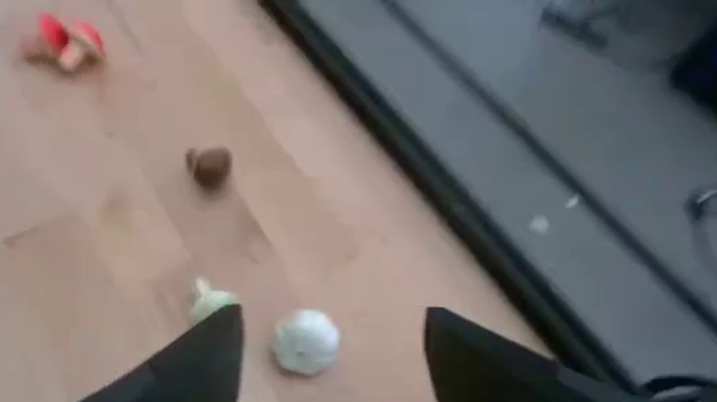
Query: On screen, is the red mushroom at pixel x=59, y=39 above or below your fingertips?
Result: The red mushroom at pixel x=59, y=39 appears above the fingertips in the photo.
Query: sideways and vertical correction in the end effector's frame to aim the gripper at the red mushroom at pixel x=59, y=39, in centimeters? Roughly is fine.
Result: Move 18 centimeters left and 9 centimeters up.
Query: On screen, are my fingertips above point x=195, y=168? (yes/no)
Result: No.
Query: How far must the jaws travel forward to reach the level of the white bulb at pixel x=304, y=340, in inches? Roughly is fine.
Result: Around 4 inches to go.
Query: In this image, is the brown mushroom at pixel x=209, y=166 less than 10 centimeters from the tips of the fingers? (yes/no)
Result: No.
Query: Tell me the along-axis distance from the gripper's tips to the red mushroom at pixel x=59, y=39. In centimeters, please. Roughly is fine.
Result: 26 centimeters or so.
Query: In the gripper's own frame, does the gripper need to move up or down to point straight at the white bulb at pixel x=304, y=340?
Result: Go down.
